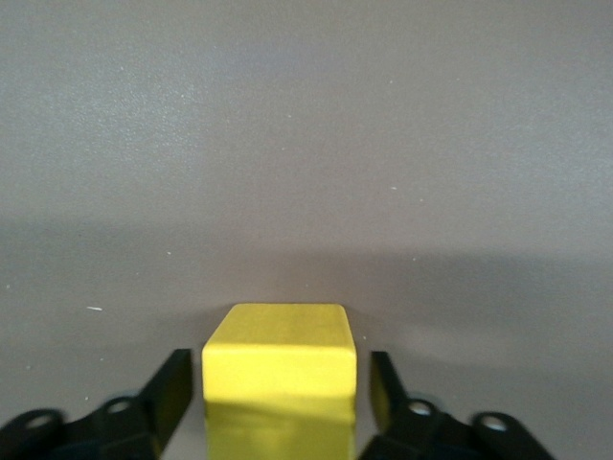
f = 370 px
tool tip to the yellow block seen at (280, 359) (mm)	50
